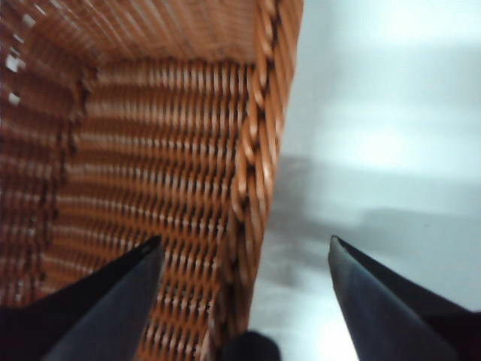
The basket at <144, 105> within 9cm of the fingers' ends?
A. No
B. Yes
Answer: A. No
